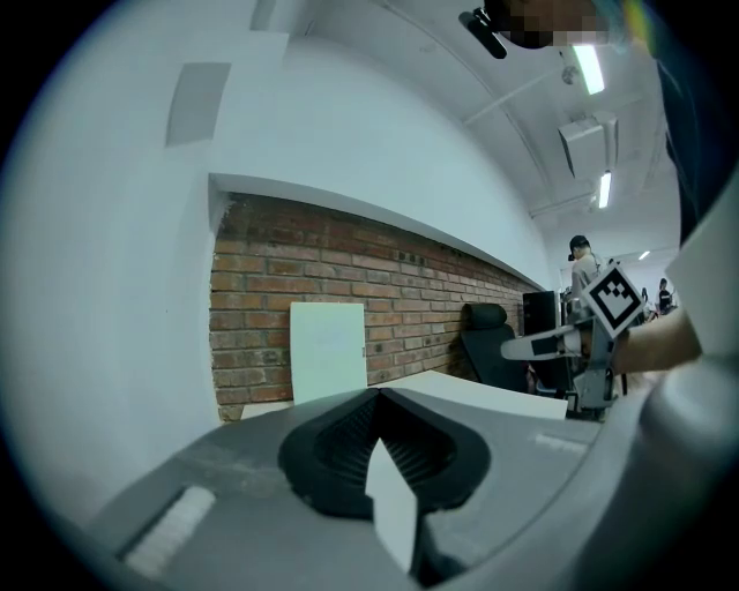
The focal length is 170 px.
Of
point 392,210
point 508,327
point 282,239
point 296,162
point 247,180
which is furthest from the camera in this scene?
point 508,327

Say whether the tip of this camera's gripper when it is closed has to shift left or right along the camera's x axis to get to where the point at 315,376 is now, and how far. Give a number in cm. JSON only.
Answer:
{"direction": "left", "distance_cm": 18.3}

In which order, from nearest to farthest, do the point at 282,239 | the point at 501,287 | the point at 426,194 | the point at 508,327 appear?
the point at 282,239, the point at 426,194, the point at 508,327, the point at 501,287

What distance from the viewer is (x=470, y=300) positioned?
1.07 metres

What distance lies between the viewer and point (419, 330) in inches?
31.67

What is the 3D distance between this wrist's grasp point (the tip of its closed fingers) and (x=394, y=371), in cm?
65.4

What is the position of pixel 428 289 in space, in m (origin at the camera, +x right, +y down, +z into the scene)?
(0.280, -0.055, 0.865)

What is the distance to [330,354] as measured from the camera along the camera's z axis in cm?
51.7

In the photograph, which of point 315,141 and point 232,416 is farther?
point 315,141

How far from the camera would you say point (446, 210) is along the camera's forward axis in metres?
0.77

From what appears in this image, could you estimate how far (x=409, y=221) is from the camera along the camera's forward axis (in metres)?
0.66

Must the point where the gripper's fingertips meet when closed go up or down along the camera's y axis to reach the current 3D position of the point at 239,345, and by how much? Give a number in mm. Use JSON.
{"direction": "down", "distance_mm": 84}

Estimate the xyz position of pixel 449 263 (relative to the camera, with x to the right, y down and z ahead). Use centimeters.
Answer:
(45.2, -21.6, 98.1)

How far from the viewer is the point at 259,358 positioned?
46.4 centimetres

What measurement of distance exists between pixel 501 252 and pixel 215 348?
168.8cm

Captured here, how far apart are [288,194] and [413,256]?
603 millimetres

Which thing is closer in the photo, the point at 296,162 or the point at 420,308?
the point at 296,162

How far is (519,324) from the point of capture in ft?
5.30

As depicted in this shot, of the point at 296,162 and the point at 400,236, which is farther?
the point at 400,236

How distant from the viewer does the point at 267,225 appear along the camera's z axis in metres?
0.51

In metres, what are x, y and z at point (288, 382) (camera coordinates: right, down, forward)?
(-0.276, 0.267, 0.497)

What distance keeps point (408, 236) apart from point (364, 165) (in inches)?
15.31

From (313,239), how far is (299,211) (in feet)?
0.39

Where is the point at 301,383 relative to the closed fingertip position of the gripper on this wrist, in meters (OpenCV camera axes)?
(-0.219, 0.194, 0.353)

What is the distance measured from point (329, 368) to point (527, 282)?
2528mm

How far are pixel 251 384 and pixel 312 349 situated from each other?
0.23 m

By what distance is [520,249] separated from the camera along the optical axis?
1.48 metres
